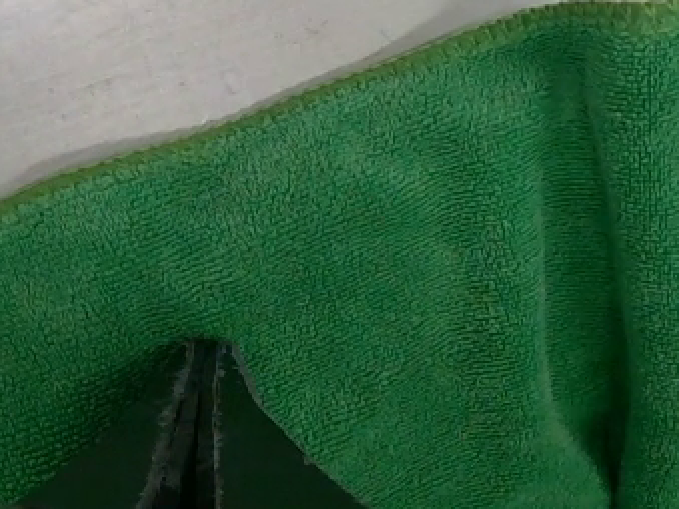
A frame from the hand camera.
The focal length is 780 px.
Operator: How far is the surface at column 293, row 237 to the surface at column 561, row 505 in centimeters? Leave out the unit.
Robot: 9.6
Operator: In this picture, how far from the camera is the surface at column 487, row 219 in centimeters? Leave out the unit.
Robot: 16.8
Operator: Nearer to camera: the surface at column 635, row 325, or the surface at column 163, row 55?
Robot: surface at column 163, row 55
